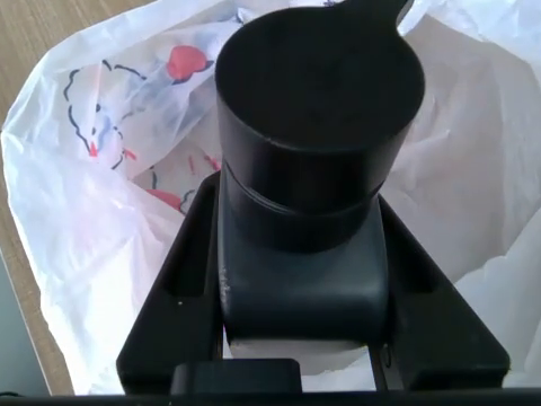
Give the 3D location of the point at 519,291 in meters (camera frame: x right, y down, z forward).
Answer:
(0.115, 0.041, 0.177)

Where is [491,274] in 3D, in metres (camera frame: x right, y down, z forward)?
(0.109, 0.036, 0.188)

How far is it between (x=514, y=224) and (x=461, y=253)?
30 millimetres

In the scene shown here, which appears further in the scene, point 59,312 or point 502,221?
point 502,221

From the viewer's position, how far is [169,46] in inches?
7.40

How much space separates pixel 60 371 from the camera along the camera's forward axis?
0.177 metres

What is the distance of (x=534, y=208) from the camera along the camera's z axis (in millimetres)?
197

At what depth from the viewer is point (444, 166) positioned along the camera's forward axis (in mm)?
214

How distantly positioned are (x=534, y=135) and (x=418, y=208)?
0.069 meters

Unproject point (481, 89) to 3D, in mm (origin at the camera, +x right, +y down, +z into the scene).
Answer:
(115, -62, 207)

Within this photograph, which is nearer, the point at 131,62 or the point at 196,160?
the point at 131,62

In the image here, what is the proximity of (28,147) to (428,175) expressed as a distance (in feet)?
0.669

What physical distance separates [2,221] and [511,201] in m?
0.282

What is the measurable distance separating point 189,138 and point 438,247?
0.155m

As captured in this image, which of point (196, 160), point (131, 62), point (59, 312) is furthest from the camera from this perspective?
point (196, 160)

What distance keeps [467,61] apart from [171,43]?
15.8 cm

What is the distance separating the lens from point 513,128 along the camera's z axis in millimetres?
205

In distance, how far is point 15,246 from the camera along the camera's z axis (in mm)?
198

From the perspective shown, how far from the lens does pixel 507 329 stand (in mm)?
170

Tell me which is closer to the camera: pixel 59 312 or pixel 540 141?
pixel 59 312

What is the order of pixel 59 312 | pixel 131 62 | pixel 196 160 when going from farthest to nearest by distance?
pixel 196 160
pixel 131 62
pixel 59 312

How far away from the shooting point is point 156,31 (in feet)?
0.588

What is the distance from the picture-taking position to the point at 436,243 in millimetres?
204
